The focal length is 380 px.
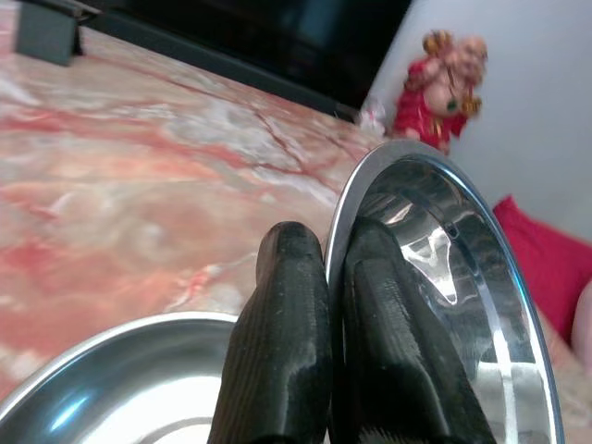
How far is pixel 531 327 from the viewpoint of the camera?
0.570 feet

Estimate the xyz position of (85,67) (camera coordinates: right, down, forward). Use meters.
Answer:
(-0.300, -0.223, 0.522)

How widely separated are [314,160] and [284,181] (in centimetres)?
11.4

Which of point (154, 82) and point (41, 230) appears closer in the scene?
point (41, 230)

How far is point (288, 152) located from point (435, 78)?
38.53 inches

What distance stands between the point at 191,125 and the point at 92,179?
196 millimetres

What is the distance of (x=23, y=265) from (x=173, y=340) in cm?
11.7

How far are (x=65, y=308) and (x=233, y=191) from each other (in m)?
0.212

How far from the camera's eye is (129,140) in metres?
0.403

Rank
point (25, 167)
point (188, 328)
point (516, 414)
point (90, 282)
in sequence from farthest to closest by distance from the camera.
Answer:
point (25, 167), point (90, 282), point (188, 328), point (516, 414)

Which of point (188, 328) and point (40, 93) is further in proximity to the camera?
point (40, 93)

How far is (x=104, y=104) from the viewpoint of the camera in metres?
0.448

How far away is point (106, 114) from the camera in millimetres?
431

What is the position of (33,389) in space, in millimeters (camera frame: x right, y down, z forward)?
(-107, 66, 151)

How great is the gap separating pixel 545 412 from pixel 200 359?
16.4 centimetres

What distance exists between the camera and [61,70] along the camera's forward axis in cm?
48.4

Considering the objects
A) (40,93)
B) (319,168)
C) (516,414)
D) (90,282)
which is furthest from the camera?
(319,168)

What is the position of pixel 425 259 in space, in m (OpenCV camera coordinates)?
(0.059, 0.016, 0.173)

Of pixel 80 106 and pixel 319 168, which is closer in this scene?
pixel 80 106

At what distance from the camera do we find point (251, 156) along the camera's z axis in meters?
0.486

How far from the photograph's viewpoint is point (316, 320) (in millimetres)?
61

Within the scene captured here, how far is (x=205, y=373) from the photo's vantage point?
201mm

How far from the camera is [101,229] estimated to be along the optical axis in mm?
282
